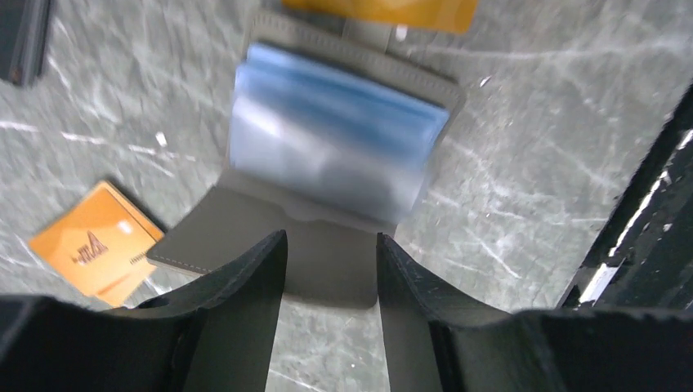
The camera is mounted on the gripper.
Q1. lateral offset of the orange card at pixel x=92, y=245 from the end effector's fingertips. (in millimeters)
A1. 162 millimetres to the left

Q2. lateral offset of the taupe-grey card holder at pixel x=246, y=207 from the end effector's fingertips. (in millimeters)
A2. 46 millimetres to the left

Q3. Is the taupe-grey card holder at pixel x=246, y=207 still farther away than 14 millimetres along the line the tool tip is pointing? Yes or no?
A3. yes

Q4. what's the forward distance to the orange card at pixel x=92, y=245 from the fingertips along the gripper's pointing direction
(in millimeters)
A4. approx. 40 millimetres

